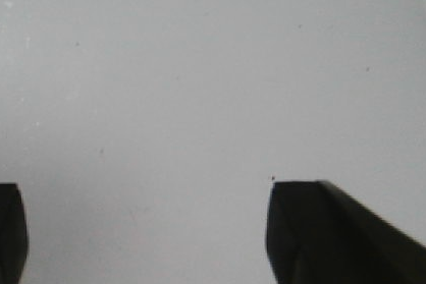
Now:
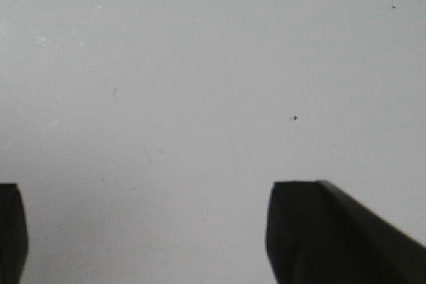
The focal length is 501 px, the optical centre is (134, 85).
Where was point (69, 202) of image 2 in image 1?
[57, 258]
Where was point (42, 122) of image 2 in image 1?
[31, 179]
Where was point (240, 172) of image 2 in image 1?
[219, 225]
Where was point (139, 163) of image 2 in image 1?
[123, 218]
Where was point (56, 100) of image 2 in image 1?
[45, 157]
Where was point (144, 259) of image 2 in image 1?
out of view
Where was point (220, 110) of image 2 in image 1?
[201, 164]
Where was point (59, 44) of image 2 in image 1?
[48, 101]
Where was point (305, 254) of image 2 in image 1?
on the gripper
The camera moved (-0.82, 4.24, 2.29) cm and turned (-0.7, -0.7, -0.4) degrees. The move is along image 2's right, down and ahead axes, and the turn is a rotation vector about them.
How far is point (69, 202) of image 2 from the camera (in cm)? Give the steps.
In image 1: (57, 258)
Lens distortion: small
Corrected for the turn = (57, 258) rotated by (0.7, 0.7, 0.4) degrees = (62, 250)
Shift in y = 250 − 202 = 48 px
Pixels from centre = 250 − 85 = 165 px
Depth = (focal length × move down − pixels from centre × move ahead) ÷ shift = (501 × 4.24 − 165 × 2.29) ÷ 48 = (2124.24 − 377.85) ÷ 48 = 1746.39 ÷ 48 = 36.4 cm
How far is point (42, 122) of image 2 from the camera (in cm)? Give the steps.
In image 1: (31, 179)
Lens distortion: small
Corrected for the turn = (31, 179) rotated by (0.7, 0.7, 0.4) degrees = (37, 172)
Shift in y = 172 − 122 = 50 px
Pixels from centre = 172 − 85 = 87 px
Depth = (focal length × move down − pixels from centre × move ahead) ÷ shift = (501 × 4.24 − 87 × 2.29) ÷ 50 = (2124.24 − 199.23) ÷ 50 = 1925.01 ÷ 50 = 38.5 cm
